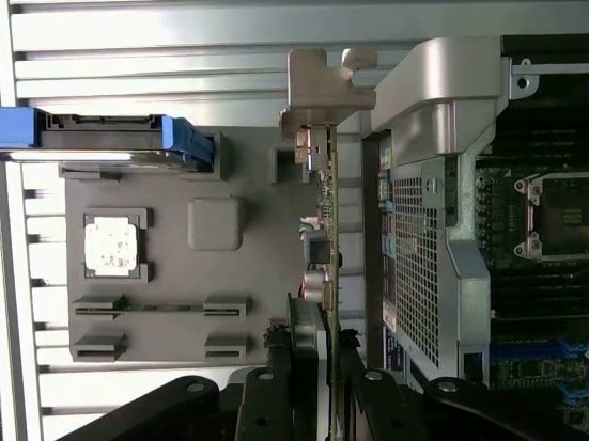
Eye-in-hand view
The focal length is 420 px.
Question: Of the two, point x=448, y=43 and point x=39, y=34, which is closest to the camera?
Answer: point x=448, y=43

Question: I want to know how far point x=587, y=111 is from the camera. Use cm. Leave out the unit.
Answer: 35.7

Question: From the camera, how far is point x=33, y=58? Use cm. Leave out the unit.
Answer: 36.4

